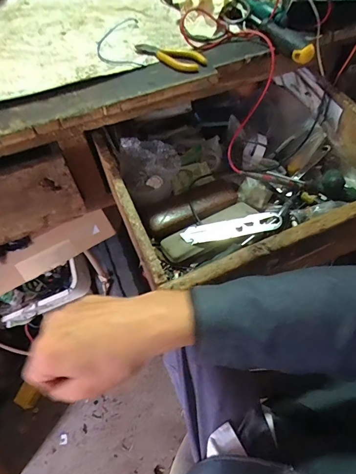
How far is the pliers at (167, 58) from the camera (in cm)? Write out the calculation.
Edges: (136, 52), (207, 61)
Actual size across the view ≈ 9.8 cm
Size in the image = √((207 - 136)² + (61 - 52)²) = 72 px
Focal length ≈ 340 px
Depth = focal length × actual size / size in the image = 340 × 9.8 / 72 = 46.3 cm
